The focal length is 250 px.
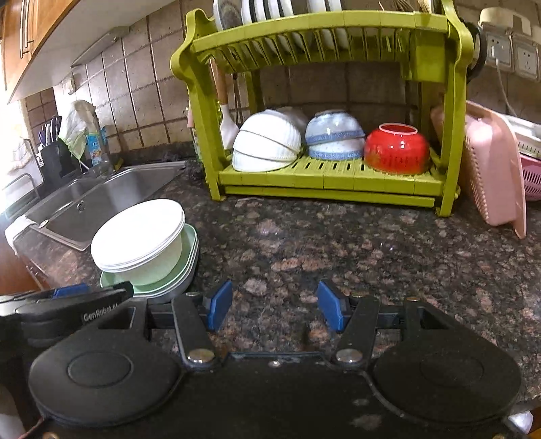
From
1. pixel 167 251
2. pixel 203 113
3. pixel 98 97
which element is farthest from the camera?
pixel 98 97

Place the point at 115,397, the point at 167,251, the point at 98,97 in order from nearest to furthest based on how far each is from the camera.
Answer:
1. the point at 115,397
2. the point at 167,251
3. the point at 98,97

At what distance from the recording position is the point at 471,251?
277 mm

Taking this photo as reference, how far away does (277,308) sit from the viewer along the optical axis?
26.0cm

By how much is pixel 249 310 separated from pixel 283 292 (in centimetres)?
4.4

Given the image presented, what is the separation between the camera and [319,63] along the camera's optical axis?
548 mm

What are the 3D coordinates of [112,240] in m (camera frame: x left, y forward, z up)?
(0.205, 0.265, -0.023)

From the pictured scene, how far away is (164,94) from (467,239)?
3.039 feet

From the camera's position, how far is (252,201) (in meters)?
0.47

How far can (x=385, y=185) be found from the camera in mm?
372

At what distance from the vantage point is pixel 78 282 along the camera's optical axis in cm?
31.9

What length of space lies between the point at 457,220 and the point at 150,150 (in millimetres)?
989

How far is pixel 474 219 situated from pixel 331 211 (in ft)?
0.85

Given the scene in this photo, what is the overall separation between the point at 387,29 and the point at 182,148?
738 millimetres

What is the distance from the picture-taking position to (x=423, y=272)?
10.51 inches

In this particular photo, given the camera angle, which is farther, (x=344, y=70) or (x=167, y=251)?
(x=344, y=70)

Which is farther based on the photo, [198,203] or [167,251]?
[198,203]

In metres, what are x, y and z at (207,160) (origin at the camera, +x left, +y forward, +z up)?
(0.129, 0.446, 0.113)

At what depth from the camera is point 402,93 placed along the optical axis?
1.701ft

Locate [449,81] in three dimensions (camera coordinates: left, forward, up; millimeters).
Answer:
(-248, 256, 202)

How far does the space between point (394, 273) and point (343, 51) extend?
14.08 inches

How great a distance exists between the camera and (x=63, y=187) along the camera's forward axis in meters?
0.91

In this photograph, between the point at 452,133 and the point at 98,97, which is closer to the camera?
the point at 452,133
